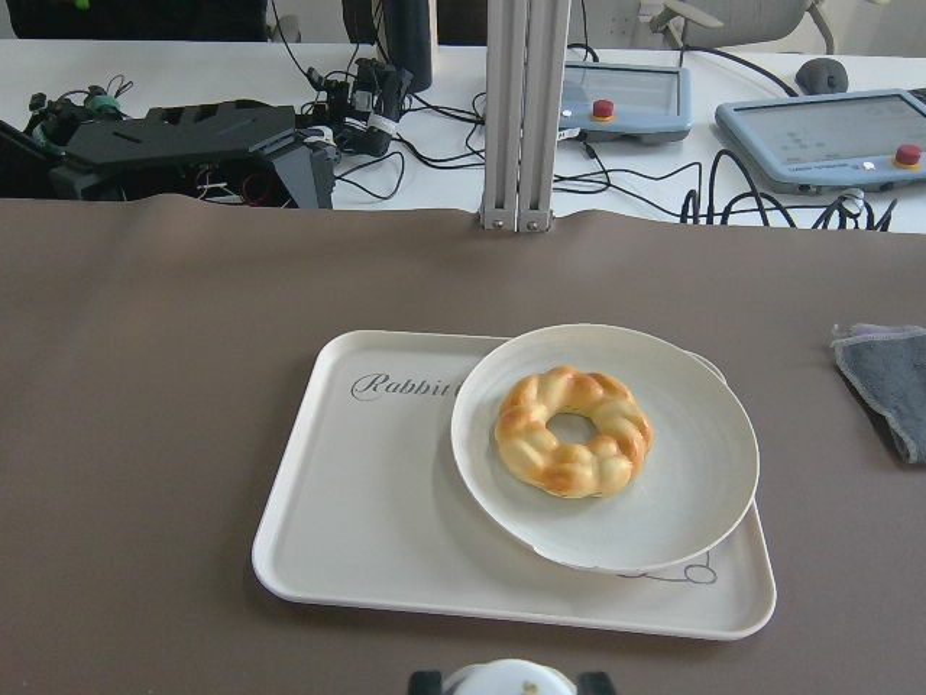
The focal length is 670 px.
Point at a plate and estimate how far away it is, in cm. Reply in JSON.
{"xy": [679, 479], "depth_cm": 44.4}
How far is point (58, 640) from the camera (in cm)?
37.7
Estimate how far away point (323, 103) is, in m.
0.95
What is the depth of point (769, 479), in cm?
44.9
